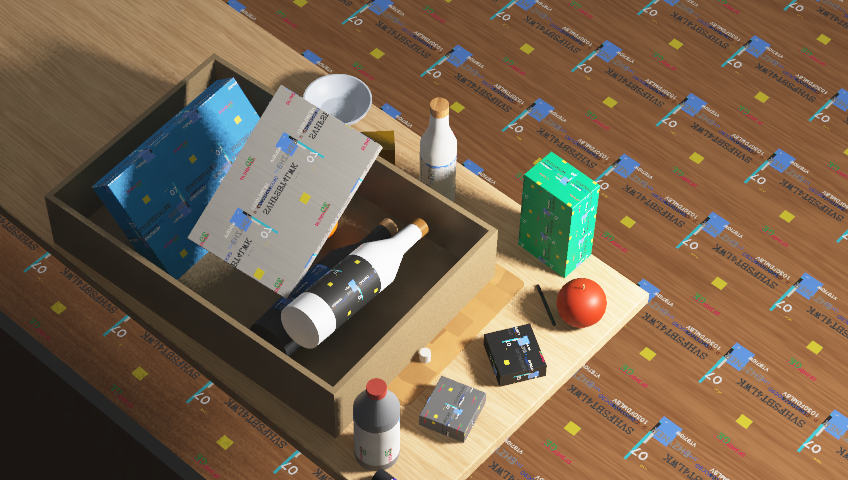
Checking: how far is the bowl at (340, 97) from the box at (452, 409)? Answer in a sentence.

The box at (452, 409) lies at a distance from the bowl at (340, 97) of about 2.2 ft.

I need to know: is point (565, 60) over 6 ft from the camera? (yes/no)

yes

What's the depth to the box at (452, 409)? Answer in a sentence.

From the viewpoint of this photo, the box at (452, 409) is 10.3 ft away.

depth of the bottle at (348, 287)
Answer in a sentence.

From the lens, the bottle at (348, 287) is about 10.3 ft away.

Give me the direct distance from point (565, 60) to the bottle at (348, 287). Answer in a sentence.

The direct distance between point (565, 60) and the bottle at (348, 287) works out to 6.2 ft.

